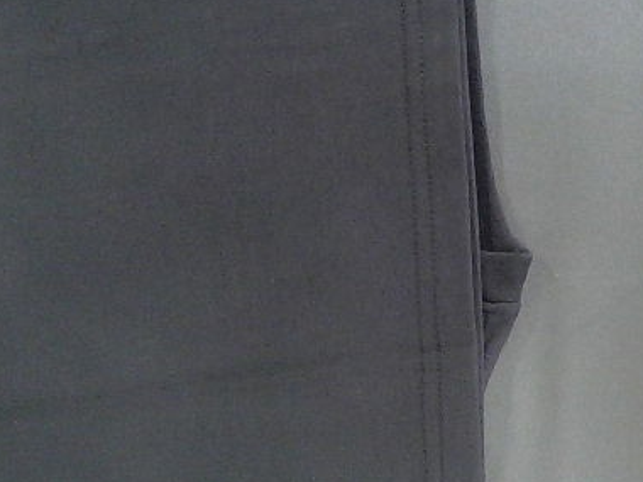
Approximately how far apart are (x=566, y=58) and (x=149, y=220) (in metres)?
0.166

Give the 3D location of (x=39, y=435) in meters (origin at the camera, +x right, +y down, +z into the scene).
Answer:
(-0.105, 0.073, 0.305)

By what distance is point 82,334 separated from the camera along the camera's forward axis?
0.303m

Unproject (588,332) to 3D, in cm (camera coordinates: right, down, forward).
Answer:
(9.7, 3.3, 27.8)

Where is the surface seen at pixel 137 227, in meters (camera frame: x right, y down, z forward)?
(-0.068, -0.005, 0.301)

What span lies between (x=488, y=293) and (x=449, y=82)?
0.259 ft

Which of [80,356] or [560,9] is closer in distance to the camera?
[560,9]

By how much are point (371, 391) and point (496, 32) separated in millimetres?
140

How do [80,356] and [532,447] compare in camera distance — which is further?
[80,356]

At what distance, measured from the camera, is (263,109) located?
0.297 m

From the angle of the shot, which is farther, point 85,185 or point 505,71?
point 85,185

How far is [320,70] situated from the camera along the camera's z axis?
11.57 inches

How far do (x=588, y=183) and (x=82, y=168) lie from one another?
0.189 metres

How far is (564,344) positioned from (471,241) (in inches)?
2.01

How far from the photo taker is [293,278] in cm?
29.2

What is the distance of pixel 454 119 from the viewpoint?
28.4cm

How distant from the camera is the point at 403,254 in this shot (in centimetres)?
28.6

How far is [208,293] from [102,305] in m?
0.041

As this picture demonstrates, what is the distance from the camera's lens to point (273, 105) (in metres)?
0.296

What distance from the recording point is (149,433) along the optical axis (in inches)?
11.74

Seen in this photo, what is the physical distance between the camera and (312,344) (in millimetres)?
290
